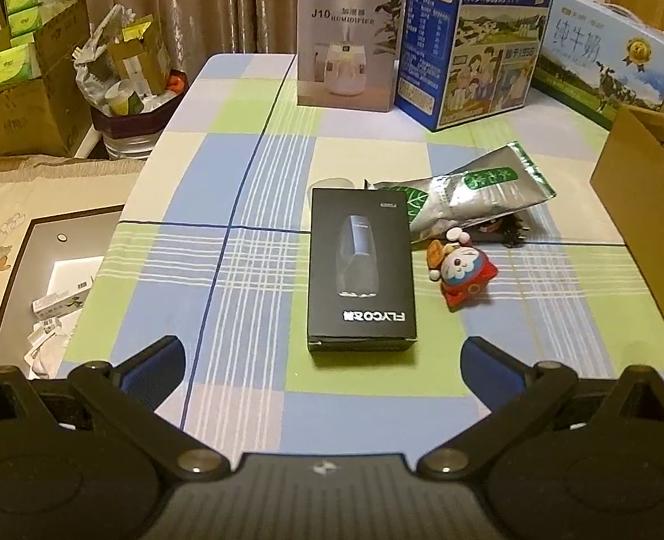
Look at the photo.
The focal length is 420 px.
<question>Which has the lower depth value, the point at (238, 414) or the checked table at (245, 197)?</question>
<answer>The nearer one is the point at (238, 414).</answer>
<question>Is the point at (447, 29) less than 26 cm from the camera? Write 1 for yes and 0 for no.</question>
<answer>0</answer>
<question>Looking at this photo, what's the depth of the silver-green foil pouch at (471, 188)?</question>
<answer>About 38.5 cm from the camera.</answer>
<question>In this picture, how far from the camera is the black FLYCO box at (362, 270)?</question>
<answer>31.1 cm or so.</answer>
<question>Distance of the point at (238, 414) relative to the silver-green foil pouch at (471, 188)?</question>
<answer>Close to 28.8 cm.</answer>
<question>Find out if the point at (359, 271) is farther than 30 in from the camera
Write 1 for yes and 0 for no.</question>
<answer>0</answer>
